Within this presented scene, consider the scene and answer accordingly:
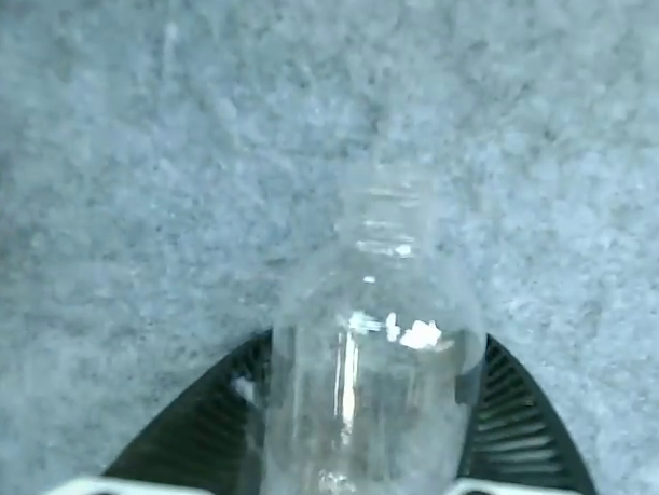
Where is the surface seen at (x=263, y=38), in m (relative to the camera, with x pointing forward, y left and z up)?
(0.099, 0.013, 0.042)

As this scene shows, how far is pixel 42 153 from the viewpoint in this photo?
0.106m

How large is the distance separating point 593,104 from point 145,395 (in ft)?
0.405

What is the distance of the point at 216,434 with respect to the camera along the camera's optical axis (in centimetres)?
8.8

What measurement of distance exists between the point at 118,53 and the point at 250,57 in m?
0.027

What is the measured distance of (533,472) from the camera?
0.079 m

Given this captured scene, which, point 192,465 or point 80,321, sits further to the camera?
point 80,321

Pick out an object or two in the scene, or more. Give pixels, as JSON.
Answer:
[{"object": "clear bottle", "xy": [367, 360]}]

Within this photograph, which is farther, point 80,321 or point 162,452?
point 80,321

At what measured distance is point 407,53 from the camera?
0.325 feet

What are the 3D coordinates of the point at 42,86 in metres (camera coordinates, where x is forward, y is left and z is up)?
(0.102, 0.059, 0.033)

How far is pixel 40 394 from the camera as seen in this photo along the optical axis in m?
0.122

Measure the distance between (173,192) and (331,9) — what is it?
50mm

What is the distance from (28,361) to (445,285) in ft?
0.333

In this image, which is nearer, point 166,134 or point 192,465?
point 192,465

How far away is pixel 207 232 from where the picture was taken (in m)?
0.110

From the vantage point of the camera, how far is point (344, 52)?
0.099 metres

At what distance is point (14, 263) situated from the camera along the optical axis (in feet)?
0.370
